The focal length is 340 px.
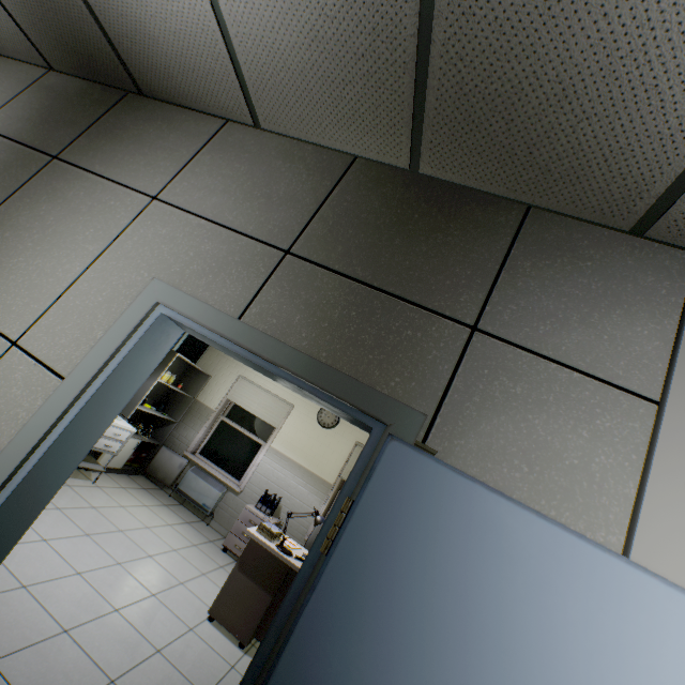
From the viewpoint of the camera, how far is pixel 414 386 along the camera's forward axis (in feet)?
4.27

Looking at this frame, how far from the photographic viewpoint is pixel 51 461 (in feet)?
4.62

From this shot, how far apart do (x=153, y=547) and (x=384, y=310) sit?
4.47 metres

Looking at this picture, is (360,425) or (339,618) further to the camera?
(360,425)

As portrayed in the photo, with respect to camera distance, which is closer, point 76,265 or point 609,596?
point 609,596

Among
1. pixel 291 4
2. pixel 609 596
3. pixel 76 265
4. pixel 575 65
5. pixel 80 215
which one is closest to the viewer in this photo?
pixel 609 596

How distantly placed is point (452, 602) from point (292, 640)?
45cm

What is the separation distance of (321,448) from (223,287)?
16.5 ft

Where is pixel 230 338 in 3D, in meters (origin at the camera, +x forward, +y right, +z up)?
(1.45, -0.47, 0.02)

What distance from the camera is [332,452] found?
6086 millimetres

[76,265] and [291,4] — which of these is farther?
[76,265]

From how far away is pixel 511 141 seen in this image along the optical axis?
137cm

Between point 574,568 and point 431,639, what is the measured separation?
414 mm

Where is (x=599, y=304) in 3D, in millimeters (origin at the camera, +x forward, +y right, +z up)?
(1349, 1014, 150)

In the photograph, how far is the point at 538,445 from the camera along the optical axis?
45.9 inches

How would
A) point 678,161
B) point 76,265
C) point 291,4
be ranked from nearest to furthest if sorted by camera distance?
1. point 678,161
2. point 291,4
3. point 76,265

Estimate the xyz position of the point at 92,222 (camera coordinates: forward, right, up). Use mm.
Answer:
(1903, -1389, 669)

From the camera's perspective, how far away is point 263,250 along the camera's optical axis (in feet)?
5.47

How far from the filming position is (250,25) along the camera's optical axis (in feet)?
4.99

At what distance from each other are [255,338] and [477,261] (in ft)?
3.34

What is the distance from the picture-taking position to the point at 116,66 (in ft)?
7.30

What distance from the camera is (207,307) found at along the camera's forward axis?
5.02 ft

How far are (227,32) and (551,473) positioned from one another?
2.32 meters
